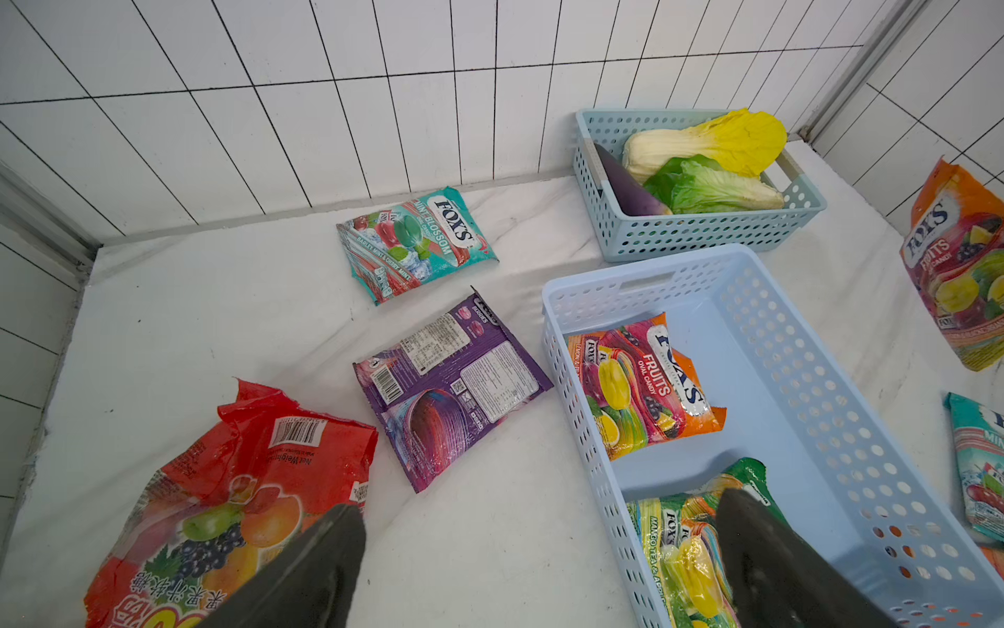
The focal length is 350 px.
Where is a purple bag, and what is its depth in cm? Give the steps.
Location: (444, 384)
Edge pixels: (385, 429), (509, 330)
Size in pixels = √((509 − 385)² + (429 − 330)²) = 159 px
Actual size ≈ 14.6 cm
Depth = focal length × actual size ÷ size in pixels = 350 × 14.6 ÷ 159 = 32.1 cm
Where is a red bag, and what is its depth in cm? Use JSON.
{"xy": [280, 463], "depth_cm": 26.6}
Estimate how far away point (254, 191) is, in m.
0.436
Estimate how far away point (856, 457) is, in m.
0.317
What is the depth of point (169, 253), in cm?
40.3
